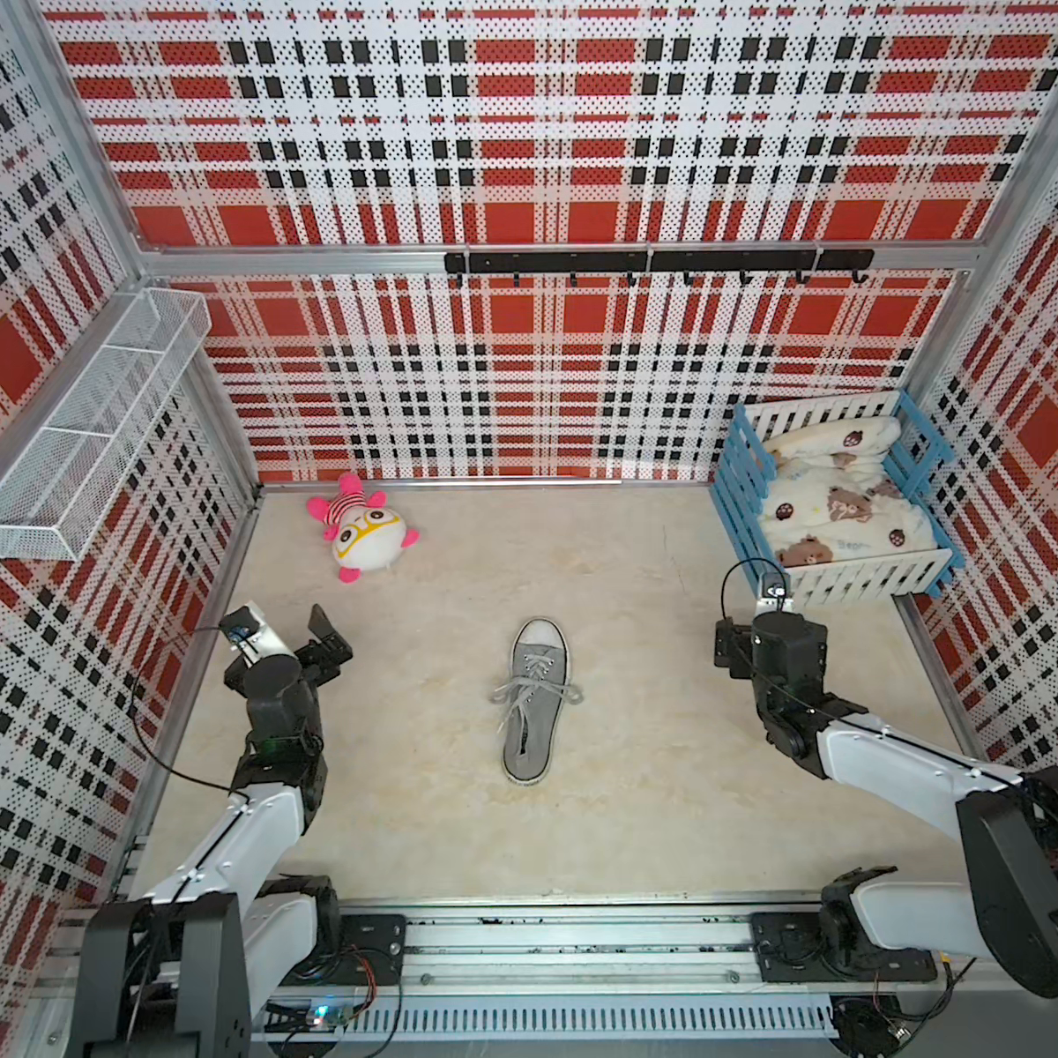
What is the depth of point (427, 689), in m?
0.973
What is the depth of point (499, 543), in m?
1.143
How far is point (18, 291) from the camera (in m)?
0.719
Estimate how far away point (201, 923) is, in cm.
42.0
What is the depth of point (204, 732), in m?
0.928
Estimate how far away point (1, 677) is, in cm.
69.3
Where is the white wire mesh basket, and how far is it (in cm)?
(38, 512), 69.0 cm
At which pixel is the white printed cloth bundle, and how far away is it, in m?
(830, 495), 1.059 m
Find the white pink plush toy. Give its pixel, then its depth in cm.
(363, 532), 106.4 cm
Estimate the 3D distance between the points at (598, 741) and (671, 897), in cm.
21.0
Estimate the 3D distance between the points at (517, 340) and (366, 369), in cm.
26.6
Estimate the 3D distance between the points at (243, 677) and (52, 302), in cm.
51.9
